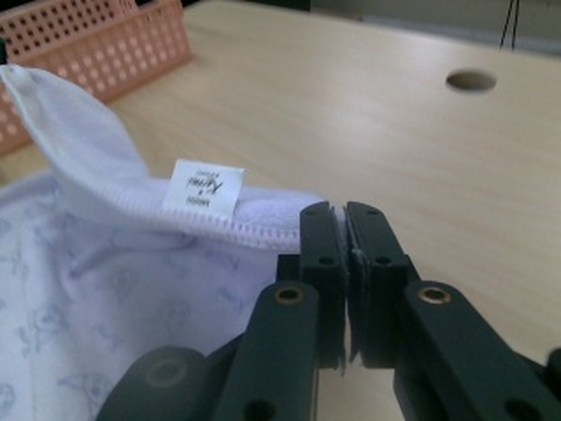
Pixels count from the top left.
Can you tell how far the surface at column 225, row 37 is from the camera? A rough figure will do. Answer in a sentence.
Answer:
Its depth is about 58 cm.
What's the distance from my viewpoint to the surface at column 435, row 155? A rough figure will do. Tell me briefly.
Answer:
Approximately 31 cm.
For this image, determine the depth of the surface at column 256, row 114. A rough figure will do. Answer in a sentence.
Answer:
I'd say 40 cm.
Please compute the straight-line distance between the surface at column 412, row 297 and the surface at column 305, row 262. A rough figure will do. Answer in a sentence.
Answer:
That's roughly 2 cm.
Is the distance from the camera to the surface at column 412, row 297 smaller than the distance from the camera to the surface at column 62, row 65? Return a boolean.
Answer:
true
